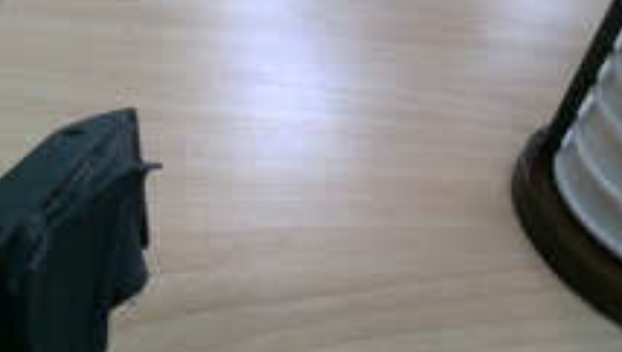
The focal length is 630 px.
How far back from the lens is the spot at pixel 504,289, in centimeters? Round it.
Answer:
19 cm
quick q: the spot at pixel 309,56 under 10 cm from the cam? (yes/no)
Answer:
no
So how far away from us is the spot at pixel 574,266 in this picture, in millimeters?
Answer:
192 mm
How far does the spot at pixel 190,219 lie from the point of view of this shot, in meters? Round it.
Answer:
0.18 m
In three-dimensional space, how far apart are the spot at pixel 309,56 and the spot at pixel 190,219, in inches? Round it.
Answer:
4 in
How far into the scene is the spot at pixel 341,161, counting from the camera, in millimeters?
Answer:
219 mm
